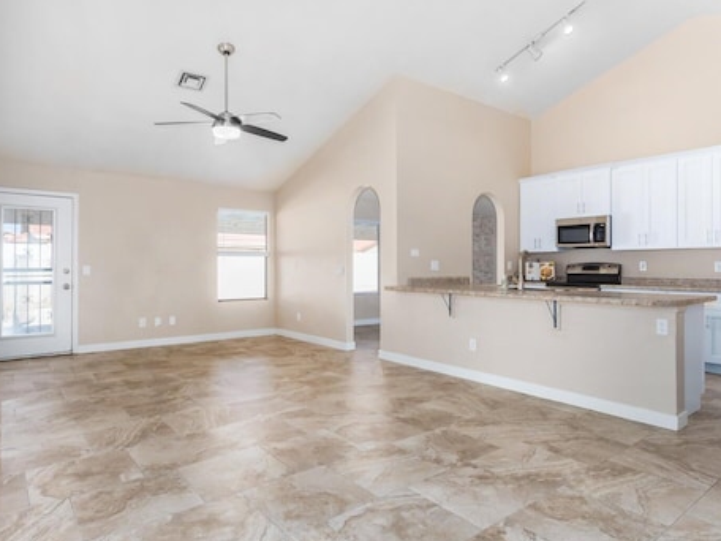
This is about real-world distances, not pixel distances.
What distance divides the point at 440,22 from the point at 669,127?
3116 millimetres

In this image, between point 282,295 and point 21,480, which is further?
point 282,295

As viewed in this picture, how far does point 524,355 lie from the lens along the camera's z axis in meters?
4.42

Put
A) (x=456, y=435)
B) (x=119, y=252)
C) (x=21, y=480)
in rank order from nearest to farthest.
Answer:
1. (x=21, y=480)
2. (x=456, y=435)
3. (x=119, y=252)

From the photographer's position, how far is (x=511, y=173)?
6885mm

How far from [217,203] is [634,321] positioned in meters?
6.08

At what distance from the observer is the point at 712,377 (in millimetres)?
4962

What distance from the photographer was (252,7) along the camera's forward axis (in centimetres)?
433

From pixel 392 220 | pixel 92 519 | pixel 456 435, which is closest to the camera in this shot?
pixel 92 519

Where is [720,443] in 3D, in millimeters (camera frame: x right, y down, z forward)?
(2352, 1128, 3145)

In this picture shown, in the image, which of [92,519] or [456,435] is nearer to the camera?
[92,519]

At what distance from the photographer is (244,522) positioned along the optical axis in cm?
231

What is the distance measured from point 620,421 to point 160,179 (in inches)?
255

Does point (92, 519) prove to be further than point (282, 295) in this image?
No

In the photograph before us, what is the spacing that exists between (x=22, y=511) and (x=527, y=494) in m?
2.46

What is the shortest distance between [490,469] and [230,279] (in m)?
5.93

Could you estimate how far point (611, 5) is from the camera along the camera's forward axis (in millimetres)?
4927

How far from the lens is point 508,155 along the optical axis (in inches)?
269

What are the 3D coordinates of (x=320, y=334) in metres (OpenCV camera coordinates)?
(-0.56, 0.91, 7.16)

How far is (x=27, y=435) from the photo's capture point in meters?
3.55

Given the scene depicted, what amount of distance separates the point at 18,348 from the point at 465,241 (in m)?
5.72

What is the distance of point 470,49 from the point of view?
5331 mm

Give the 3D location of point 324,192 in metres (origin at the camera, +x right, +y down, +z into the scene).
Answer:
(-0.49, -1.12, 7.03)
